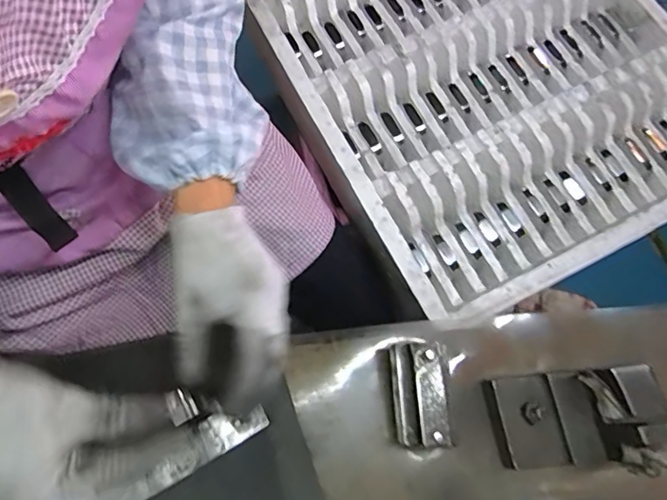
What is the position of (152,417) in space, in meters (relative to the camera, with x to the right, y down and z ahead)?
(-0.108, 0.097, 0.295)

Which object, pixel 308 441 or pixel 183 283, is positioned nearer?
pixel 183 283

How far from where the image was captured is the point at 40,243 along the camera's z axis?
0.41 m

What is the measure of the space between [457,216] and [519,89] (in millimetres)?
225

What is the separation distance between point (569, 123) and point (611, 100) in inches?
2.73

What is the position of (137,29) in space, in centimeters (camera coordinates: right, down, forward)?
(-14.1, -15.8, 32.1)

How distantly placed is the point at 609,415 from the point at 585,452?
0.04 meters

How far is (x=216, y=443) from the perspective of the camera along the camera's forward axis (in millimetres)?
365

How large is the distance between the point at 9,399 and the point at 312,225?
0.37 meters

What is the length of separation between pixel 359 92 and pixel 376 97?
26 millimetres

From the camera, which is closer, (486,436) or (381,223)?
(486,436)

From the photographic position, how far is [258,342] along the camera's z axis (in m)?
0.33

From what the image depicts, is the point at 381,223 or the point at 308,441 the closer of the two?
the point at 308,441

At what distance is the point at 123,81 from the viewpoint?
0.36 metres

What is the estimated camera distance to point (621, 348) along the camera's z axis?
0.47 metres

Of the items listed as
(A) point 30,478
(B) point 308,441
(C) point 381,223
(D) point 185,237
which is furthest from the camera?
(C) point 381,223

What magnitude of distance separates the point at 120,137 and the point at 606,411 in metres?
0.41

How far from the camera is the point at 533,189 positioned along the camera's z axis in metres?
0.69

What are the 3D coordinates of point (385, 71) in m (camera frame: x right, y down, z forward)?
(0.069, -0.245, 0.665)

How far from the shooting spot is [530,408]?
0.41 m

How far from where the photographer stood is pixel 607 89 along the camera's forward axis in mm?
714

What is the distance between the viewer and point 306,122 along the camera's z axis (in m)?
0.65

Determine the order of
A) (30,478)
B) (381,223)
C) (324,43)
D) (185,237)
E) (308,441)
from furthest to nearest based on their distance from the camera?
(324,43)
(381,223)
(308,441)
(185,237)
(30,478)
